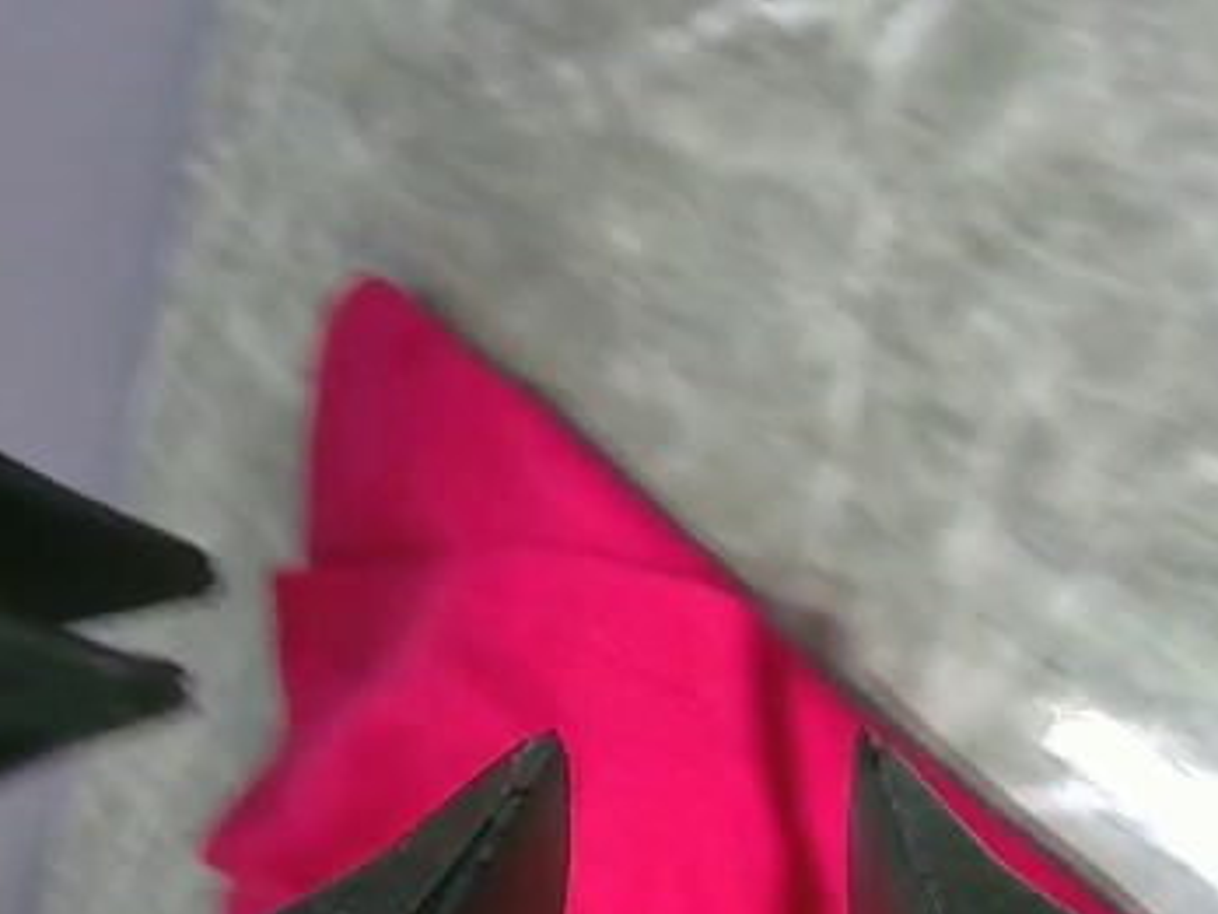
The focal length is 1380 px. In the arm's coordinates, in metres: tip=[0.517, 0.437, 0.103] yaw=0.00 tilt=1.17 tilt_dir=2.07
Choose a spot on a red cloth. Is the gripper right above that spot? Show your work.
Red cloth: pixel (488, 597)
Spot straight below the gripper: (1125, 757)
Error right in the picture ≈ -0.152 m
Error up in the picture ≈ 0.031 m
Picture right, in the arm's axes = (cos(yaw), sin(yaw)) = (cos(0.00), sin(0.00)) = (1.000, 0.000)
Picture up, in the arm's axes = (-sin(yaw), cos(yaw)) = (0.000, 1.000)
Move = error right × picture right + error up × picture up = -0.152 × (1.000, 0.000) + 0.031 × (0.000, 1.000) = (-0.152, 0.031) m
New position = tip + move = (0.517, 0.437) + (-0.152, 0.031) = (0.365, 0.468) m
Length of the move = √((-0.152)² + 0.031²) = 0.155 m
Lined up (within 0.02 m)? 0.155 ≥ 0.02, so no
